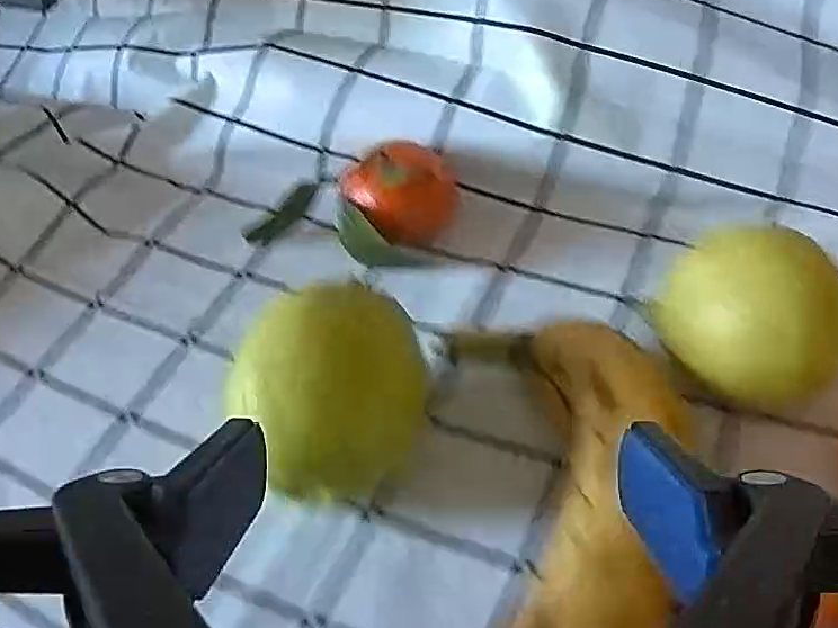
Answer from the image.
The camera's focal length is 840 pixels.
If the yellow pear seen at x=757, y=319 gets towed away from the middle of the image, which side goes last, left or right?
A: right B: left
B
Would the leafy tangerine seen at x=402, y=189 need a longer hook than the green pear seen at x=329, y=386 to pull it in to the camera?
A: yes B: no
A
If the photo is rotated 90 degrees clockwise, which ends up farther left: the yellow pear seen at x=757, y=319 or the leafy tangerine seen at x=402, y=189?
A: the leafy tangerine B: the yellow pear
B
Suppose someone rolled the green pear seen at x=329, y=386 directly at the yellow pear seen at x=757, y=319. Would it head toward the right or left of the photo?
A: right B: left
A
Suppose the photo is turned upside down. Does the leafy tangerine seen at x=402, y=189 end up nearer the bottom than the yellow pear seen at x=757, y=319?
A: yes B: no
A
